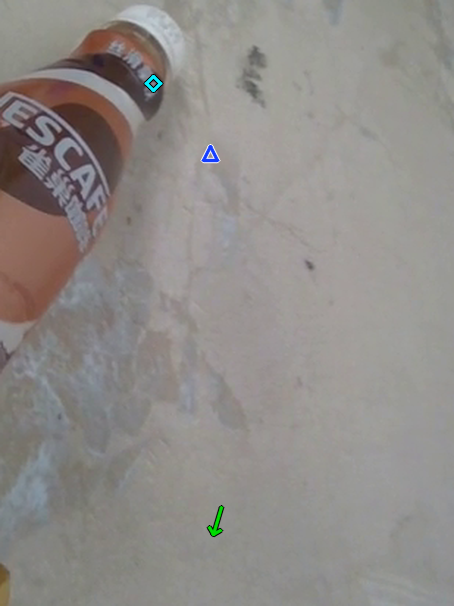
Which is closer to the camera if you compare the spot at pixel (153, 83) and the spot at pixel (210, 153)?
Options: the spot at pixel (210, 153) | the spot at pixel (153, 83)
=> the spot at pixel (153, 83)
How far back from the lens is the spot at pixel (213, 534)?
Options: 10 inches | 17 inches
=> 10 inches
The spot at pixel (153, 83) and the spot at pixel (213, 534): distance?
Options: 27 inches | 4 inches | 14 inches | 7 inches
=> 7 inches
